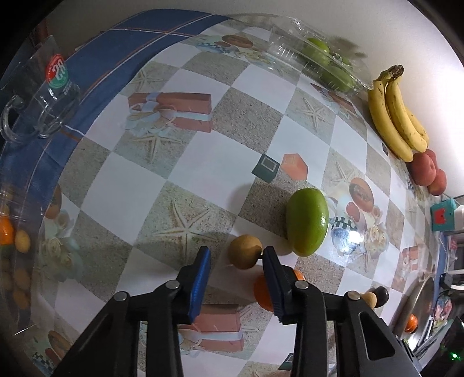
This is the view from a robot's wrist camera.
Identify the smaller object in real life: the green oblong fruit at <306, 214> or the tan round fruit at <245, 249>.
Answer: the tan round fruit
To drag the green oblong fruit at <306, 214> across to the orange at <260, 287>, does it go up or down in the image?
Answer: down
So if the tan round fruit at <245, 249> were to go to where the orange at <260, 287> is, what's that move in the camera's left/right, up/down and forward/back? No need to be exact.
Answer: right by 10 millimetres, down by 27 millimetres and back by 5 millimetres
